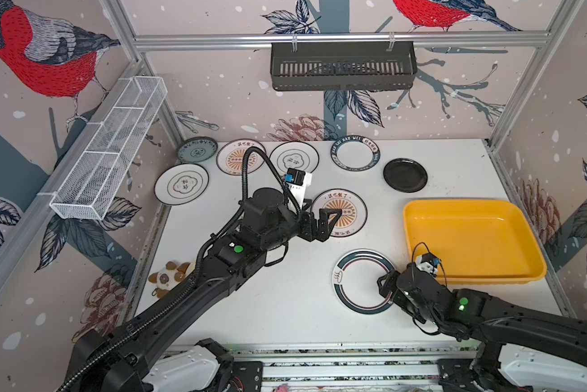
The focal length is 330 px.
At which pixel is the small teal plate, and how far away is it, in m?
(195, 149), 1.214 m
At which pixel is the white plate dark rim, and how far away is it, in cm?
(181, 183), 111.2 cm
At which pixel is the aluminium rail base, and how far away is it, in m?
(327, 385), 0.734 m
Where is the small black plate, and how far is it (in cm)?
(405, 175), 112.4 cm
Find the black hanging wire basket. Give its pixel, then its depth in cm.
(322, 66), 107.3 cm
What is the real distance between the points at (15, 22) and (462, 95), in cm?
117.3
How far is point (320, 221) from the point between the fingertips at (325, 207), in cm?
9.9
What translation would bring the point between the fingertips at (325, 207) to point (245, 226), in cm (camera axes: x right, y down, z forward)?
-14.7, 1.5, -17.4
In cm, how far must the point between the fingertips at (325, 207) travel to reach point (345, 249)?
24.2
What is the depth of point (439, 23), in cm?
93.8
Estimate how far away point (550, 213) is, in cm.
96.8
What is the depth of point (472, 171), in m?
1.147
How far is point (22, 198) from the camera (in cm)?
63.3
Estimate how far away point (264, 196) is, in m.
0.592
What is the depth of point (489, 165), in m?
1.168
